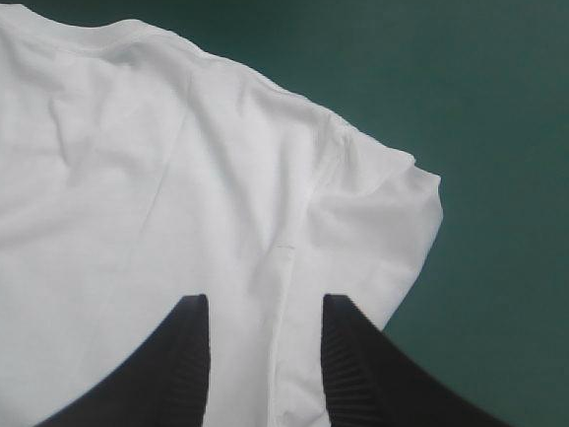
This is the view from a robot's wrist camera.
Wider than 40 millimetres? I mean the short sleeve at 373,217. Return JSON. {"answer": true}
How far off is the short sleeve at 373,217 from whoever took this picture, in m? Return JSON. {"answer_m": 0.335}
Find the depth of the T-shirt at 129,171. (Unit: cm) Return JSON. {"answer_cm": 36.7}
